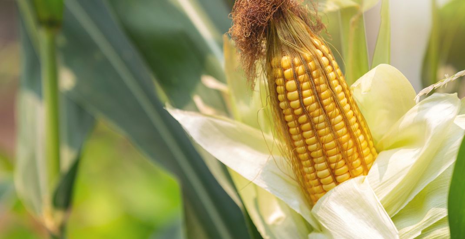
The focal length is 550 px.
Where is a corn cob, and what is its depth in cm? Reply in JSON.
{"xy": [321, 121], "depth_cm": 48.4}
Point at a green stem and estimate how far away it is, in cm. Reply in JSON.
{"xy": [50, 103], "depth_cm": 70.7}
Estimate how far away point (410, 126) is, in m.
0.479
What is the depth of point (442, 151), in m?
0.471
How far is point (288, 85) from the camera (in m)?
0.476
